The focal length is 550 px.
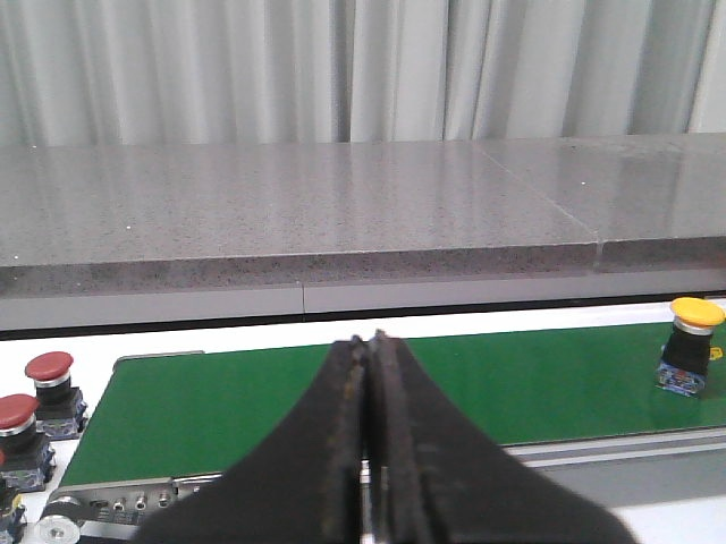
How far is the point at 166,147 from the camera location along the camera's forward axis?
1.208 metres

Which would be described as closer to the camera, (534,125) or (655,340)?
(655,340)

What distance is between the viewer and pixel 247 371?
0.491m

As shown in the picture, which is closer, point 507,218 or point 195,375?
point 195,375

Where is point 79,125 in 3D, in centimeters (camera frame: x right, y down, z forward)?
(-61.9, -26.5, 122.3)

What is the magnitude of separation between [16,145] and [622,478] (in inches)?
51.56

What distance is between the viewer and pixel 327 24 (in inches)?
45.55

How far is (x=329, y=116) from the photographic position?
1233 mm

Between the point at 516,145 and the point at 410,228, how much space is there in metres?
0.591

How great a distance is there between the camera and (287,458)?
71 millimetres

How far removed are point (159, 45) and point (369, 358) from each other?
1233 mm

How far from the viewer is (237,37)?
3.868ft

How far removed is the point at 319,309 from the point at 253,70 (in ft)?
2.292

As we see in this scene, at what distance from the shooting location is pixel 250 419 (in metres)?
0.431

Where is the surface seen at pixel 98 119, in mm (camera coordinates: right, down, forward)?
(-582, -279, 1227)

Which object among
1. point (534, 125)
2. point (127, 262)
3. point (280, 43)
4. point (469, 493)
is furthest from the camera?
point (534, 125)

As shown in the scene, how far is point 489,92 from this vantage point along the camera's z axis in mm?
1252

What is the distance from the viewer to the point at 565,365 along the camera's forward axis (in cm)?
49.2

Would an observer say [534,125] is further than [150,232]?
Yes

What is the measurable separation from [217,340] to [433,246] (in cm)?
28.3

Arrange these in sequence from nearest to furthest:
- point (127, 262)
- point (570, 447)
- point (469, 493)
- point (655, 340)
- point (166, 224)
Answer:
1. point (469, 493)
2. point (570, 447)
3. point (655, 340)
4. point (127, 262)
5. point (166, 224)

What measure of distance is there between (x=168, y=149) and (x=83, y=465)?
2.993 feet

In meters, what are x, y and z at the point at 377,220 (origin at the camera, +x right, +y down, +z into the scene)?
(0.018, -0.036, 0.769)
